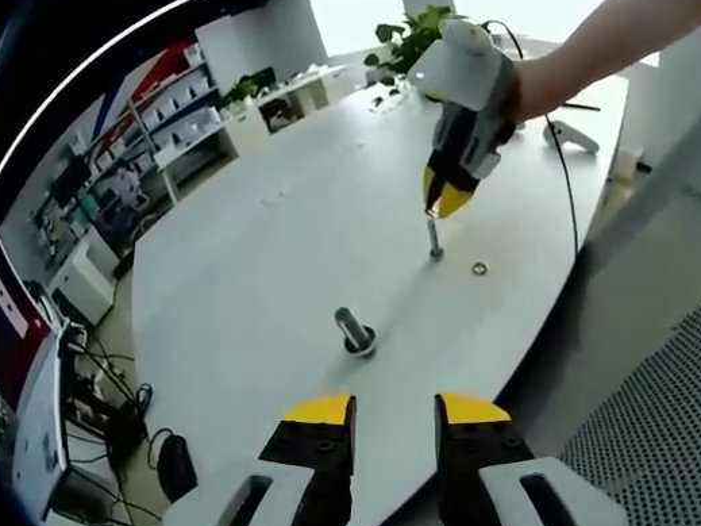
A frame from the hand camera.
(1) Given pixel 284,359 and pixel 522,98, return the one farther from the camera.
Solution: pixel 284,359
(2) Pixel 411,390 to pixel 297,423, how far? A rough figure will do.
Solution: ~203 mm
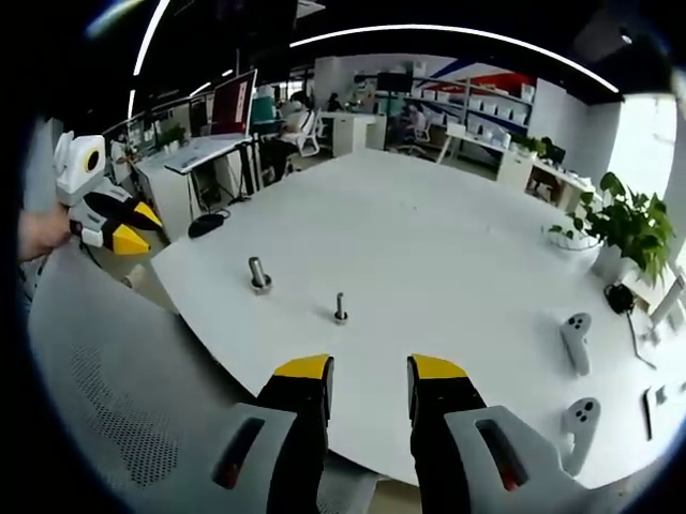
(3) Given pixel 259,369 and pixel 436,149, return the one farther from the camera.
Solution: pixel 436,149
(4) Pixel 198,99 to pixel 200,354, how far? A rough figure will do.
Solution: ~5463 mm
